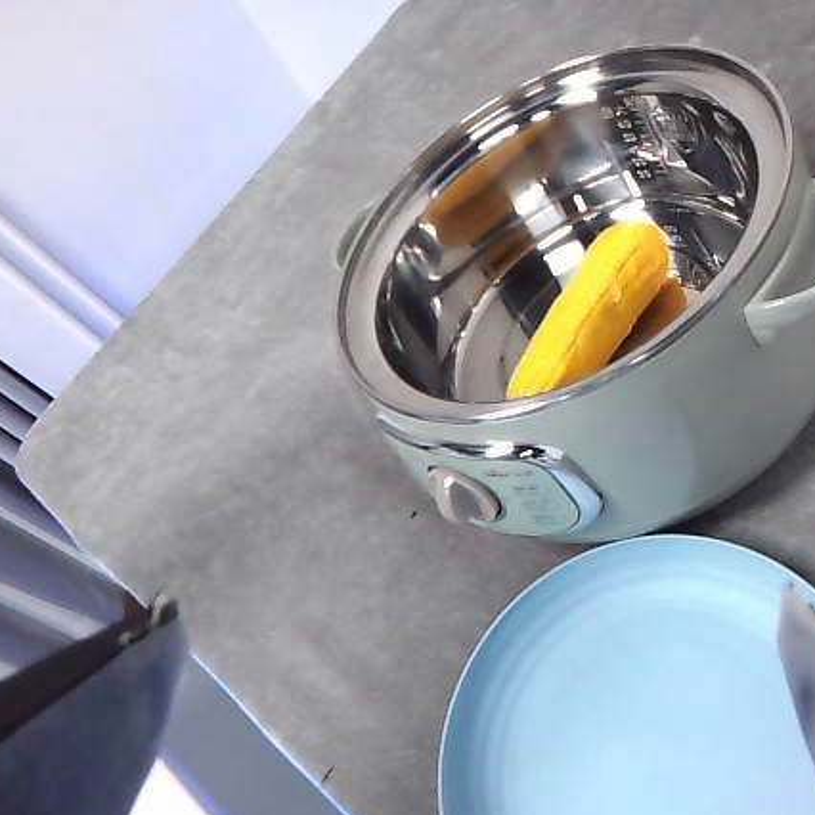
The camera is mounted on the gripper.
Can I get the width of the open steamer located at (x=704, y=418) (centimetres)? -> 23cm or so.
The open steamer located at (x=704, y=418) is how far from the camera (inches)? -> 15in.
